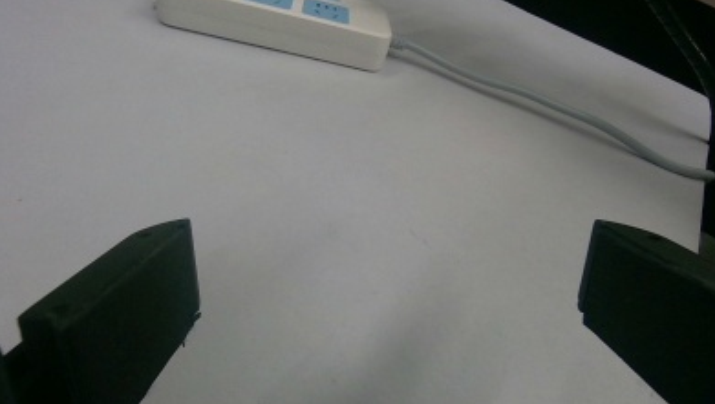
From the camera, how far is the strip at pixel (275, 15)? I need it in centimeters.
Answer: Approx. 27.2 cm.
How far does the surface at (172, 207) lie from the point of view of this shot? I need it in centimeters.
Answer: Approx. 17.4 cm.
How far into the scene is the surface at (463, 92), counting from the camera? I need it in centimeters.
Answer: Approx. 32.1 cm.
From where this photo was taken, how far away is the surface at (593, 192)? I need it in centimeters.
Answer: Approx. 27.0 cm.
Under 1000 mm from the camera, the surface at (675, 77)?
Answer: Yes.
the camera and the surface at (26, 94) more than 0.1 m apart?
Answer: Yes.
